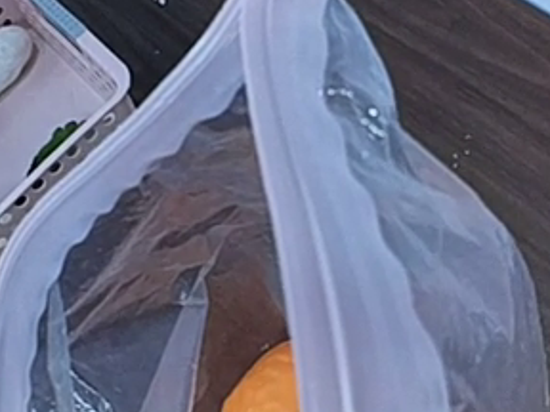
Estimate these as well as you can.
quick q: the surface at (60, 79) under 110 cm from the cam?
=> yep
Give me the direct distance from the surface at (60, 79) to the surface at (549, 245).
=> 38.4 cm
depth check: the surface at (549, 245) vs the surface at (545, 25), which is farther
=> the surface at (545, 25)
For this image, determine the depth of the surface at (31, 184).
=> 36.6 cm
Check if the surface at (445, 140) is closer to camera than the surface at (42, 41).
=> yep
